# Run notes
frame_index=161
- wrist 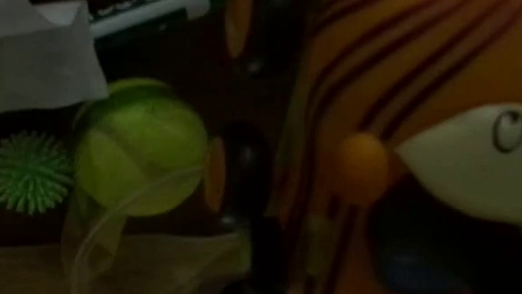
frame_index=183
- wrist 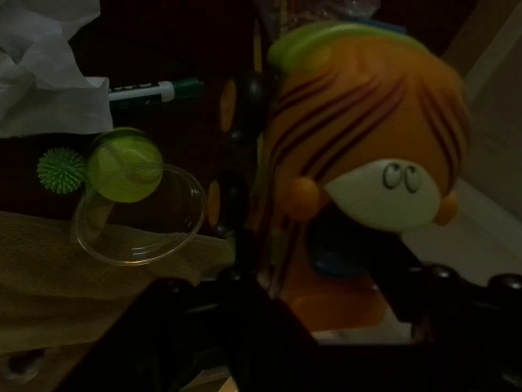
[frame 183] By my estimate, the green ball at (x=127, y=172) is 30.9 cm from the camera.
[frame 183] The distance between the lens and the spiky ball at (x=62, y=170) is 32.2 cm.
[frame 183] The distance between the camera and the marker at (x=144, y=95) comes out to 32.6 cm.
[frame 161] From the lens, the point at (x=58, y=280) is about 37.6 cm away.
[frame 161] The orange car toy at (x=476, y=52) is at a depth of 12.9 cm.
